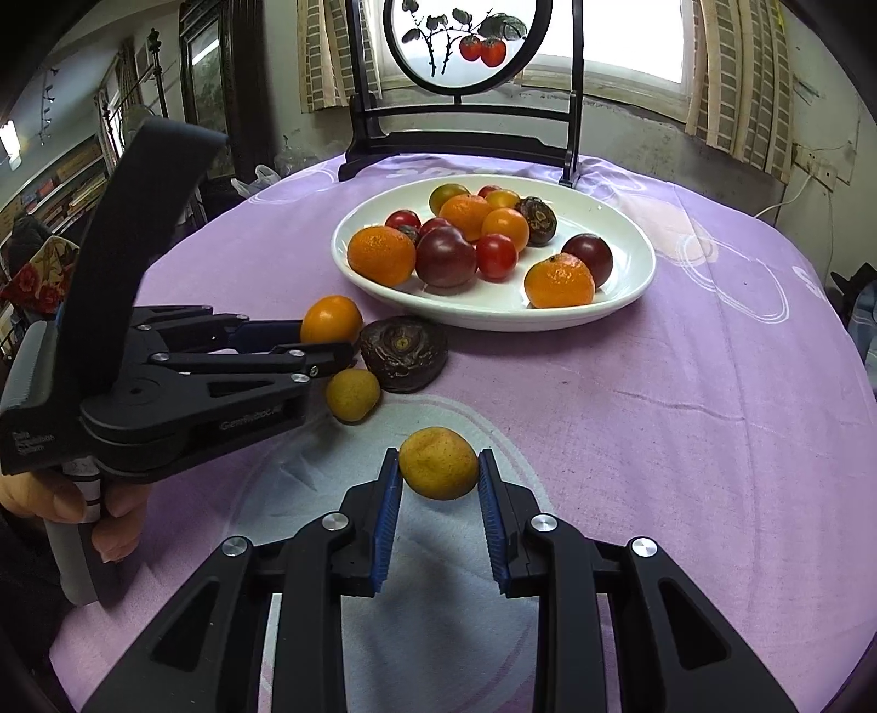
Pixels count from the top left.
Input: need distance the black stand at pixel [370, 147] to the red tomato at pixel [494, 251]
Measure in millimeters.
Output: 432
Input: the depth at the black stand at pixel [370, 147] (millimeters)?
Output: 475
Input: width of the dark wrinkled fruit at pixel [403, 350] (millimeters)?
Output: 44
